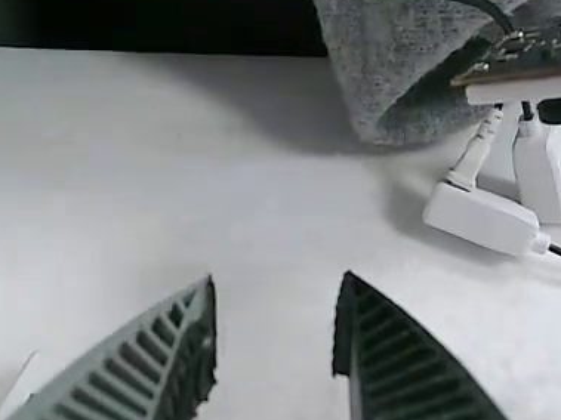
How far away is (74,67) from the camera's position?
32.4 cm

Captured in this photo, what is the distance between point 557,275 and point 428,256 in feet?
0.170

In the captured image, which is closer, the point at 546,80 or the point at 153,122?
the point at 546,80

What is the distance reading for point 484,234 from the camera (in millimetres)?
280

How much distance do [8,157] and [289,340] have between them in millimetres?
140

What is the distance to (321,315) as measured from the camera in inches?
10.05

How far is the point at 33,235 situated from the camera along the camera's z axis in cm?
26.0

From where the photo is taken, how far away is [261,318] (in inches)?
9.94

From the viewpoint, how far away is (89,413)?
94 mm

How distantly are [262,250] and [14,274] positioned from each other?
9.5cm

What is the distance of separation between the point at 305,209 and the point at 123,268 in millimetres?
80

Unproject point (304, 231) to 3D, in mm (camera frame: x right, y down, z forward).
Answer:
(10, 9, 279)

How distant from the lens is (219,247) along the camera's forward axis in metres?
0.270

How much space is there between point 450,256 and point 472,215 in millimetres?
20

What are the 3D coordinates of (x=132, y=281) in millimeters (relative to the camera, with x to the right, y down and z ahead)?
(-56, 27, 255)

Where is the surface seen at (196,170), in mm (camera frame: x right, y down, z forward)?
(-37, -17, 291)

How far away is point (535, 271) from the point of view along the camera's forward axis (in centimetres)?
27.9

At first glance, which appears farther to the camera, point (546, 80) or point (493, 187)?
point (493, 187)

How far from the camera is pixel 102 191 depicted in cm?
27.7

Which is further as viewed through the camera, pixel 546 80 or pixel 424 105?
pixel 424 105

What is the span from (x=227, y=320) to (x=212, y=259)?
0.027 m
